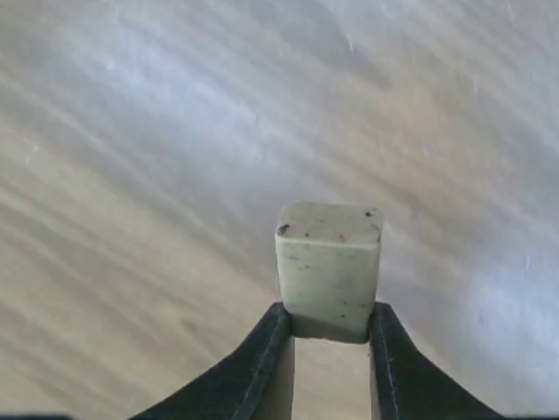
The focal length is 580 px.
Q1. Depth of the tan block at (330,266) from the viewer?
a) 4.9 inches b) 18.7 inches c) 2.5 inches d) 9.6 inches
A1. a)

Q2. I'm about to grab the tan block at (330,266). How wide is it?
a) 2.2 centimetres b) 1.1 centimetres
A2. a)

